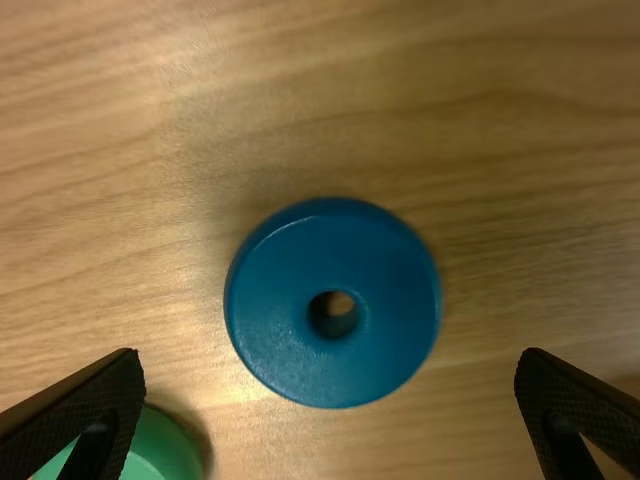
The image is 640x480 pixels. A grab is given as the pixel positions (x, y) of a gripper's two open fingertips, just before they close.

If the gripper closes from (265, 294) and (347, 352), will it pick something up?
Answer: No

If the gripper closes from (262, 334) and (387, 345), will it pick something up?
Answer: No

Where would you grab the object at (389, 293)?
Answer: [[199, 295], [467, 295]]

